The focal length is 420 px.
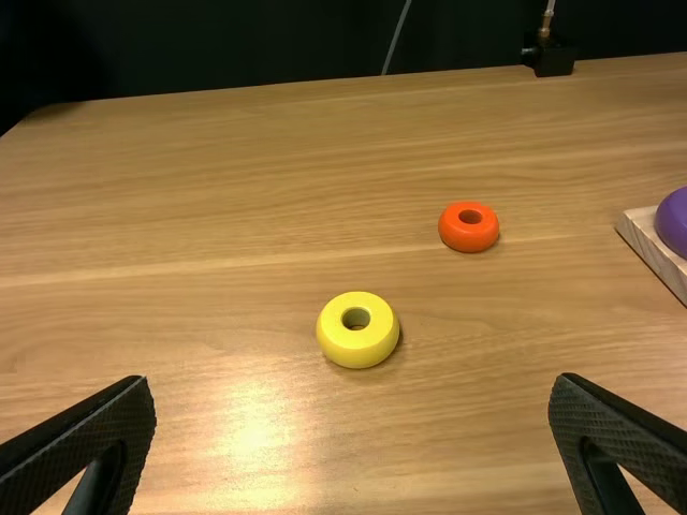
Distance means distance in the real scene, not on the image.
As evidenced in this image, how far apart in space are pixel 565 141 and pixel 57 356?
461 millimetres

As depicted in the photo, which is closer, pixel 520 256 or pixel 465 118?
pixel 520 256

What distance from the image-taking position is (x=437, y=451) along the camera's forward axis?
0.666ft

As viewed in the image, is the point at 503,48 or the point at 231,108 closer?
the point at 231,108

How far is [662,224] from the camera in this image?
26.9cm

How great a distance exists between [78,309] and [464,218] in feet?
0.920

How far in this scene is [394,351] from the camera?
247 millimetres

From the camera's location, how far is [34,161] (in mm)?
453

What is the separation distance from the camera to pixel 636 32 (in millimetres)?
615

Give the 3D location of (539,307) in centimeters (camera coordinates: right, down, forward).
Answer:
(12.1, 3.3, 26.4)

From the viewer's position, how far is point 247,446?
210 mm

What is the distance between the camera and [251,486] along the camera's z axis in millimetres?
196

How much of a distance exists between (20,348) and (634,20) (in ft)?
2.681

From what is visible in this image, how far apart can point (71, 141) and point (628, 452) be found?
1.901 ft

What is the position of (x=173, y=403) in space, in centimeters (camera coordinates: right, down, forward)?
(-9.6, 8.2, 23.0)

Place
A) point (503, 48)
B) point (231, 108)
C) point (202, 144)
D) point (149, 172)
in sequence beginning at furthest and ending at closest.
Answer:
point (503, 48)
point (231, 108)
point (202, 144)
point (149, 172)

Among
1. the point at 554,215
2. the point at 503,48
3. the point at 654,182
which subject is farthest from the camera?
the point at 503,48

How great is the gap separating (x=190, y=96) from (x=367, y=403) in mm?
500

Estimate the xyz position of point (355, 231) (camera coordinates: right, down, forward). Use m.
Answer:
(0.007, -0.019, 0.331)

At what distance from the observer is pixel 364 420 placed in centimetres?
21.7

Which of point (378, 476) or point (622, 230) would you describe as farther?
point (622, 230)

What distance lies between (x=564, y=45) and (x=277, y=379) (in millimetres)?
532

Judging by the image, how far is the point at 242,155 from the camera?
17.01 inches
